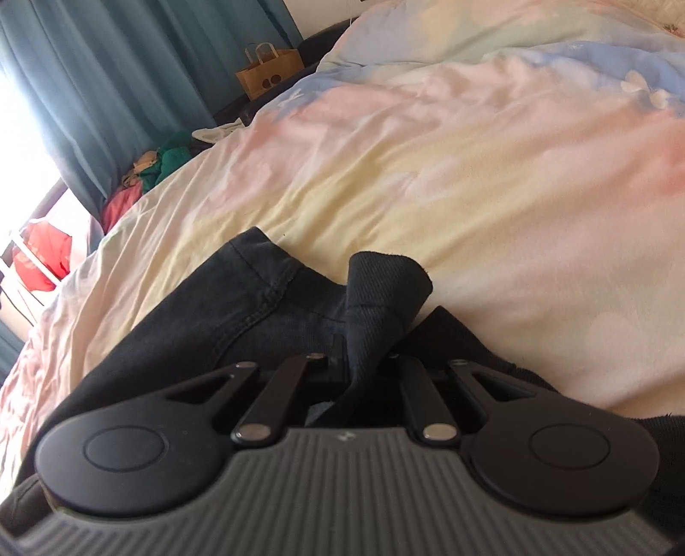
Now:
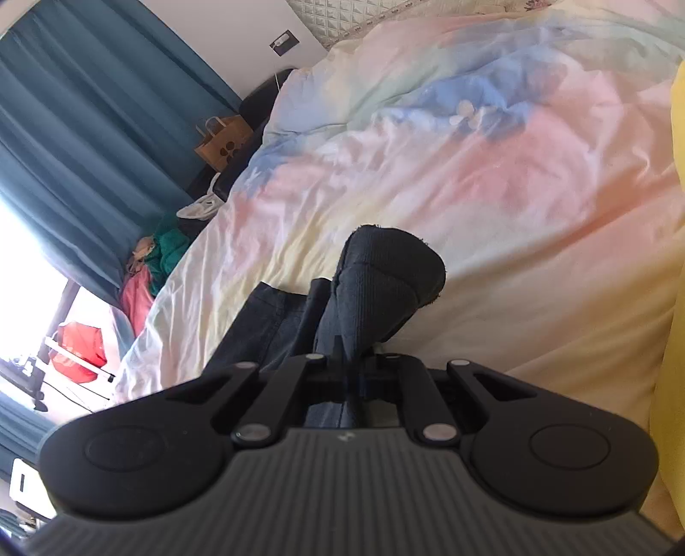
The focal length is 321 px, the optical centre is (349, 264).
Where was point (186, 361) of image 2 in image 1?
[115, 312]
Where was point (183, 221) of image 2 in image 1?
[196, 143]
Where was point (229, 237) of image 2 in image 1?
[234, 158]
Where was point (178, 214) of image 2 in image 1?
[193, 134]
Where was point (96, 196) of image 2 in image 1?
[115, 93]
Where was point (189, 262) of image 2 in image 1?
[175, 180]
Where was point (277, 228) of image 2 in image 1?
[305, 157]
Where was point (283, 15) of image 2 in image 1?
out of view
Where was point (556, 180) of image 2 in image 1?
out of view
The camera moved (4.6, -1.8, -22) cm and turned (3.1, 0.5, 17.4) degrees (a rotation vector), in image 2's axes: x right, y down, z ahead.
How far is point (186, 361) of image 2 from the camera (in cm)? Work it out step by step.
In image 1: (115, 312)
Lens distortion: too large to triangulate
Depth by eye: about 53.5 cm
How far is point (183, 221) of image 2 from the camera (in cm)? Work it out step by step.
In image 1: (196, 143)
Lens distortion: too large to triangulate
Depth by eye: about 131.8 cm
